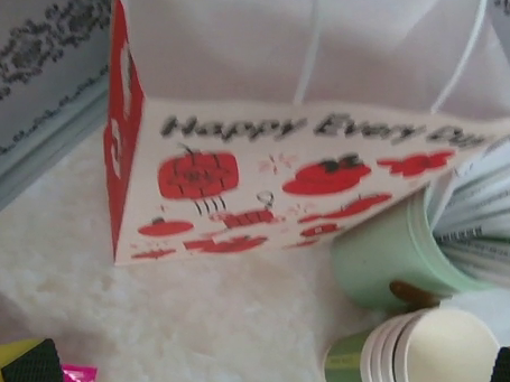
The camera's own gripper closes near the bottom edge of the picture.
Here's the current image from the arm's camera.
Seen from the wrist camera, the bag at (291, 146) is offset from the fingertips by 8 mm right.
